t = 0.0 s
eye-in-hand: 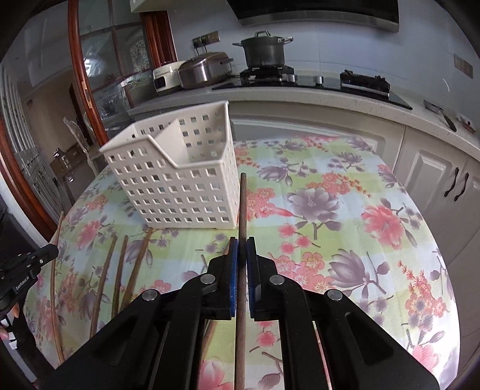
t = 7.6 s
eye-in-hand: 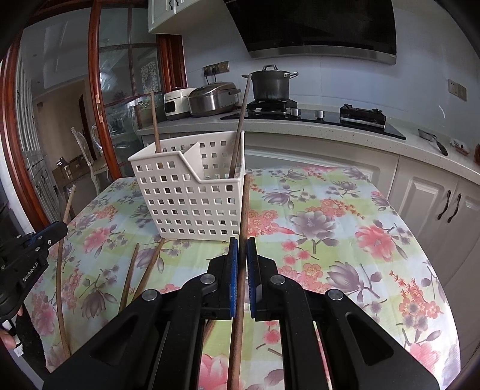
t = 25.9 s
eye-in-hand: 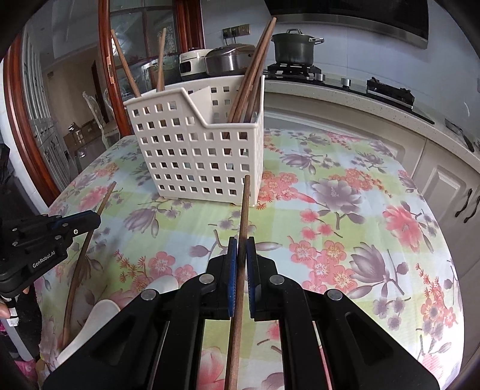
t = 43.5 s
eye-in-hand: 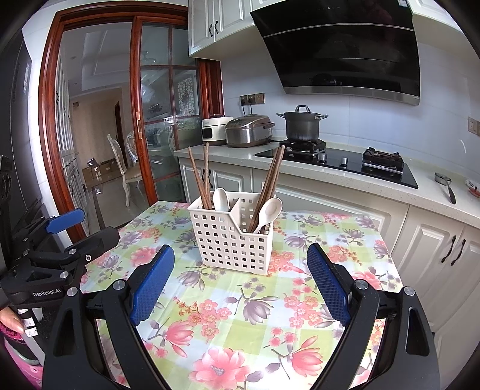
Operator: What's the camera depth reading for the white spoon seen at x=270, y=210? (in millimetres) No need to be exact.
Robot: 334 millimetres
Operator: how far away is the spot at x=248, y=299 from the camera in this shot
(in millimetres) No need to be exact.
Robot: 304 millimetres
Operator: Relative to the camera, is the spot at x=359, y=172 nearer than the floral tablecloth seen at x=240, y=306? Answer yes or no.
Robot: No
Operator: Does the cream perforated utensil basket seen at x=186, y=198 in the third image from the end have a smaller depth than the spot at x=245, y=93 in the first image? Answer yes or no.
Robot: Yes
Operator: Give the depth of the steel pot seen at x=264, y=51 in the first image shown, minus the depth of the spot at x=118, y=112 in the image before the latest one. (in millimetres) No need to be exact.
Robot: -390 millimetres
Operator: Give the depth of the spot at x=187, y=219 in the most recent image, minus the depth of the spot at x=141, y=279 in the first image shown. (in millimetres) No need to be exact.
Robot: 382 millimetres
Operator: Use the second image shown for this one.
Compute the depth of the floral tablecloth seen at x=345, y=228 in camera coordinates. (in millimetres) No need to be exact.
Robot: 274 millimetres
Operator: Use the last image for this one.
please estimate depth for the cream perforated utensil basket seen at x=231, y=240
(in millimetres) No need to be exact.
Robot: 331 millimetres
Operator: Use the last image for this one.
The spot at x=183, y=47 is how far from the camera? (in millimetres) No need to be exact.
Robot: 1250 millimetres
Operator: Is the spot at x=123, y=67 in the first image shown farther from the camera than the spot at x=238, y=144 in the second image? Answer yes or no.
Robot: Yes
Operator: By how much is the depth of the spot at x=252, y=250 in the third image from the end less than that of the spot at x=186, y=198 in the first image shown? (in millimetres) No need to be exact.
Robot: 106 millimetres
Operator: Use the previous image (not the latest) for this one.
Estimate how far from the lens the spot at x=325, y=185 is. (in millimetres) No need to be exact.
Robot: 258 millimetres
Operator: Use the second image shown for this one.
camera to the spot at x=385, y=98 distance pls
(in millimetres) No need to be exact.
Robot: 711 millimetres
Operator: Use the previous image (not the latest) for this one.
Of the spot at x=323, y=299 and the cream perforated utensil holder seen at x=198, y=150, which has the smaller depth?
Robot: The spot at x=323, y=299
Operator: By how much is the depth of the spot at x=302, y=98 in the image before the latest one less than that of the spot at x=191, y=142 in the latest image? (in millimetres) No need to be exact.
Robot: 1162 millimetres
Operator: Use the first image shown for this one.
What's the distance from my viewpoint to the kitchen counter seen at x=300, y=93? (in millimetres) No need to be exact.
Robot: 483 millimetres
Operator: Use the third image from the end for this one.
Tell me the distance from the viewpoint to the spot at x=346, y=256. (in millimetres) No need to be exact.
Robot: 226 millimetres
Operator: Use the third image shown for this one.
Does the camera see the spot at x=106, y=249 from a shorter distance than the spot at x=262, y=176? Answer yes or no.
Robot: Yes
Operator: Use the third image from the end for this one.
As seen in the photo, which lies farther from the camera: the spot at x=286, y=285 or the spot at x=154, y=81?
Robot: The spot at x=154, y=81
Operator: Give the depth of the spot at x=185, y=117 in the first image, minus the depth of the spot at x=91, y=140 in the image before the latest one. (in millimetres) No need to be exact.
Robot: -3024 millimetres
